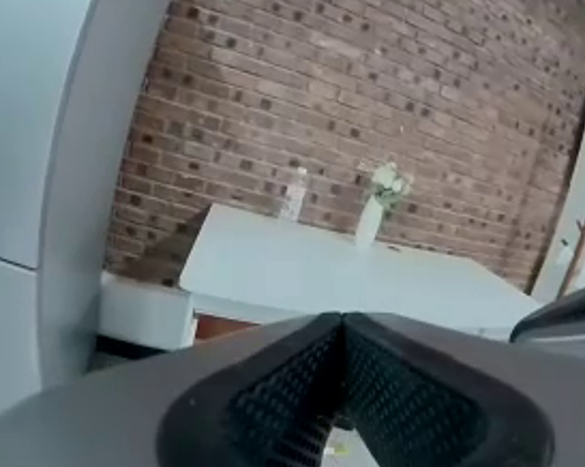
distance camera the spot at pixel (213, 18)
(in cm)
95.9 cm

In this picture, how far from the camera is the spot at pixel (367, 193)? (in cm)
127.9 cm

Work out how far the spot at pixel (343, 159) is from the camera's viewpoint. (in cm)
121.3 cm

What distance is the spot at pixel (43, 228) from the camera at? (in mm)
598 mm

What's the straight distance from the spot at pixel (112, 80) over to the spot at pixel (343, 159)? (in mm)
832 mm

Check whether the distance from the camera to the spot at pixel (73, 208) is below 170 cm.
yes

